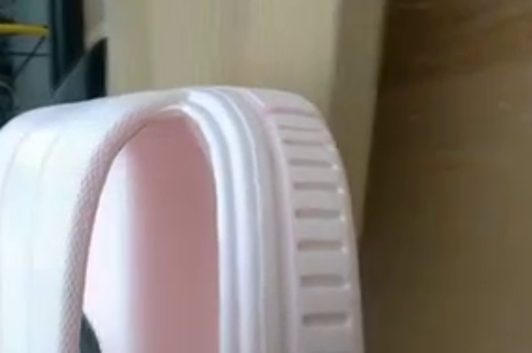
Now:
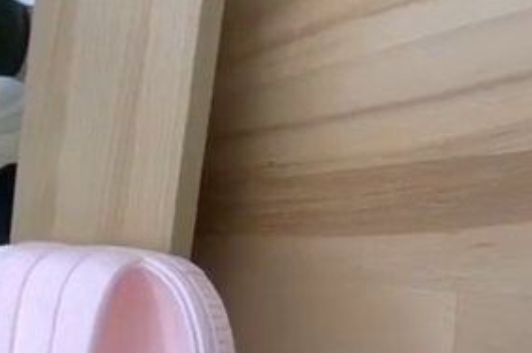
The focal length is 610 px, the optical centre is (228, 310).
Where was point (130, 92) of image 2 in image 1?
out of view
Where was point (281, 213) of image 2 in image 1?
out of view
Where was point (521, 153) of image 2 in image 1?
out of view
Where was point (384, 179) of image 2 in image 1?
out of view
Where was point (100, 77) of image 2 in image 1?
out of view
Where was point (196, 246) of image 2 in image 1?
[376, 110]
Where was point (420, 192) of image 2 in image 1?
out of view
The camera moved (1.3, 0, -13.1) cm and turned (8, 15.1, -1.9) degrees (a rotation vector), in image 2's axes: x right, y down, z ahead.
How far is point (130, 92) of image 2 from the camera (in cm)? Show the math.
Match in image 1: out of view, so can't triangulate
Depth ≈ 30.6 cm
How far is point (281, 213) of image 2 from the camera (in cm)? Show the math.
Match in image 1: out of view, so can't triangulate
Depth ≈ 28.5 cm
